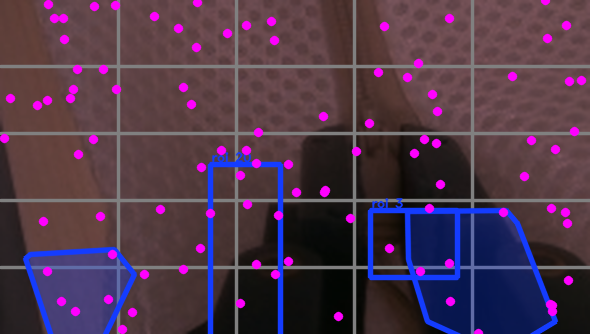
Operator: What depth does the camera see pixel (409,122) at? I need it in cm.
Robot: 9.8
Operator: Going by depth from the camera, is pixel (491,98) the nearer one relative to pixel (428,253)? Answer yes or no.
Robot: no
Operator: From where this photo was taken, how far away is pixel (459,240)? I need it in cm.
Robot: 6.9
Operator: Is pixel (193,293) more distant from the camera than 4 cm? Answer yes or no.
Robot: yes
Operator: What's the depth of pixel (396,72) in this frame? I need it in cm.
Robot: 10.0
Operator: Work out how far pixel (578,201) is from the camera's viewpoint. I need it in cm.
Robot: 9.4
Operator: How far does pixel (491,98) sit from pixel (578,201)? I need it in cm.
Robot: 2.2
